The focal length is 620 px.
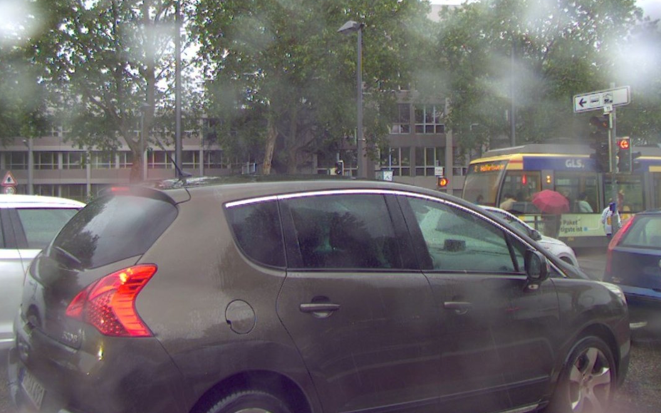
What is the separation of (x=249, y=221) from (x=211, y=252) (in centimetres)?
23

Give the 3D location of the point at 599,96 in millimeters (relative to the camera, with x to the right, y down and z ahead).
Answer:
(6907, -2783, 17104)

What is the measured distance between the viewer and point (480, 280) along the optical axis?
379cm

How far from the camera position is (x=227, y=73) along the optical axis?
150 feet

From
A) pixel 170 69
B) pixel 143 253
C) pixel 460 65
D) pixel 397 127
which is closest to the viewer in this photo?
pixel 143 253

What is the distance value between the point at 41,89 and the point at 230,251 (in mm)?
33928

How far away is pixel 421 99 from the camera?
61864 mm

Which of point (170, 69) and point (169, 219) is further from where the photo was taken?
point (170, 69)

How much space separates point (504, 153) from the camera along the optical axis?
1917 cm

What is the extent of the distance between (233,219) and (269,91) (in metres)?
32.1

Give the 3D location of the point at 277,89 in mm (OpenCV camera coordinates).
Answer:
(-2982, -6171, 33658)

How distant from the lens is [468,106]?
4486 cm

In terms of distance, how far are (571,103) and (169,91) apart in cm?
2604

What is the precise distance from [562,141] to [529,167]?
1.54 m

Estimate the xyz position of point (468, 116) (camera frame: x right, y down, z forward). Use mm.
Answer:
(10164, -6529, 48272)

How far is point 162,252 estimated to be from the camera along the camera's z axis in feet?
8.72

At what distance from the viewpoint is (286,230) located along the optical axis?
9.93 feet

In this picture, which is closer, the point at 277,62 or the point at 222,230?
the point at 222,230

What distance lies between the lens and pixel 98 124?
33679 millimetres

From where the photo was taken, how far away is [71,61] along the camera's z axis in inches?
1396

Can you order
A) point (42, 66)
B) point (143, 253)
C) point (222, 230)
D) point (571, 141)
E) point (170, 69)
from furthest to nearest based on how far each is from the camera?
point (170, 69)
point (42, 66)
point (571, 141)
point (222, 230)
point (143, 253)

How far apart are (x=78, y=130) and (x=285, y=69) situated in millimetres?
13652

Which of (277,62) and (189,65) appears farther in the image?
(189,65)
